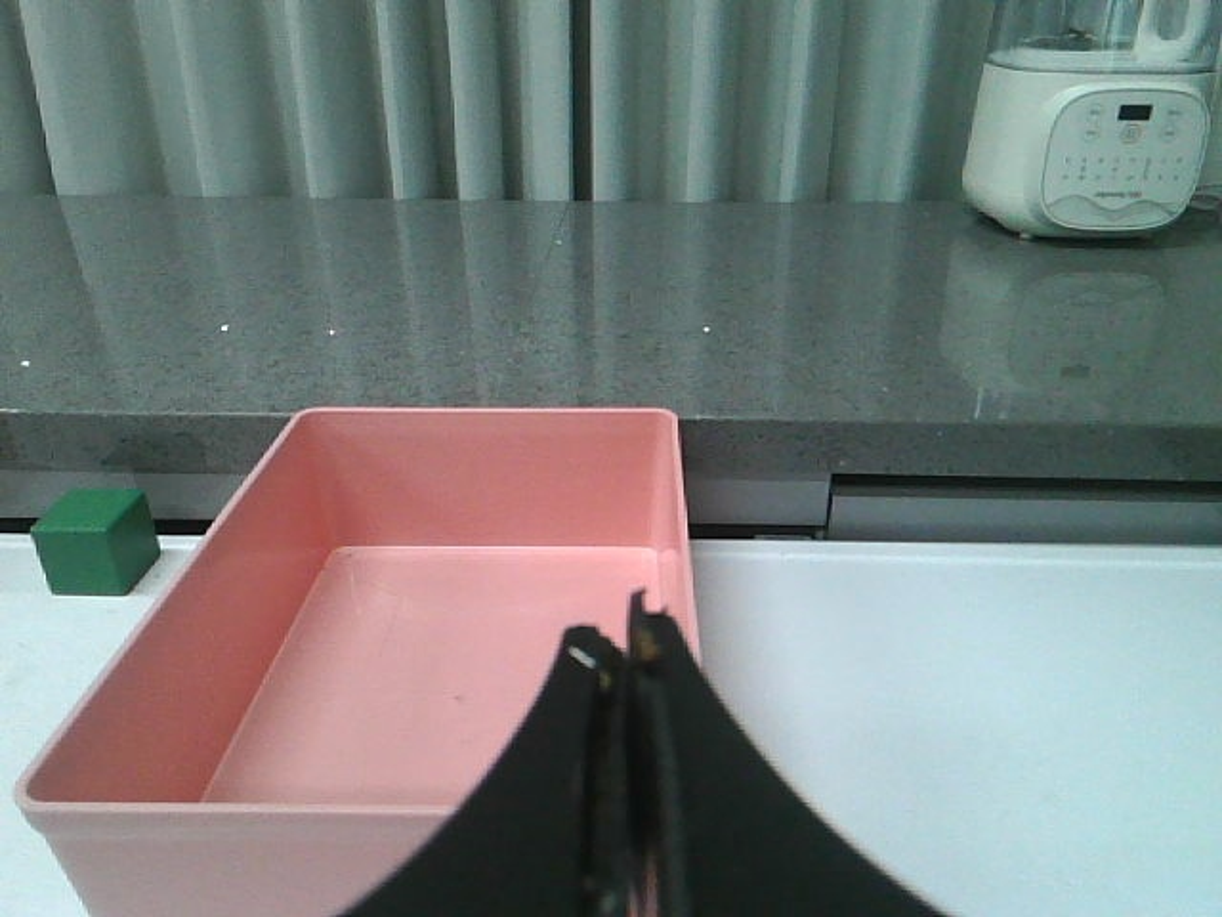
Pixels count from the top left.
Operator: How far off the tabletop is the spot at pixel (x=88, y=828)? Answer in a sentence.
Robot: Its height is 9.4 cm.
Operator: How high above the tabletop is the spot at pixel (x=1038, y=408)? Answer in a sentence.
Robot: Its height is 9.0 cm.
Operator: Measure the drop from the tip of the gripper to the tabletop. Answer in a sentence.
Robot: The drop is 27.6 cm.
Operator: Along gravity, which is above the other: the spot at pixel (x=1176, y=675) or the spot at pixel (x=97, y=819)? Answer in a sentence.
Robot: The spot at pixel (x=97, y=819) is higher.
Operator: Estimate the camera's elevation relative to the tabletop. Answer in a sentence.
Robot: The camera is at 35.8 cm.
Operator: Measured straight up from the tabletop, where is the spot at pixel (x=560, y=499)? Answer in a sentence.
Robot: It's 4.0 cm up.
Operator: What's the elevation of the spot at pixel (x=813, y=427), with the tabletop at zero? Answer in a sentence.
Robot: It's 8.5 cm up.
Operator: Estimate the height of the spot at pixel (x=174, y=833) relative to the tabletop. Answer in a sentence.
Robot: Its height is 9.1 cm.
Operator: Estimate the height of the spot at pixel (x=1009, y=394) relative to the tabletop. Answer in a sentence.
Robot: It's 8.9 cm up.
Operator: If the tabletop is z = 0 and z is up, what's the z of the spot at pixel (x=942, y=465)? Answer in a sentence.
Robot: Its height is 5.9 cm.
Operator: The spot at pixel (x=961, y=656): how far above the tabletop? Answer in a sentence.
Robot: It's 0.0 cm up.
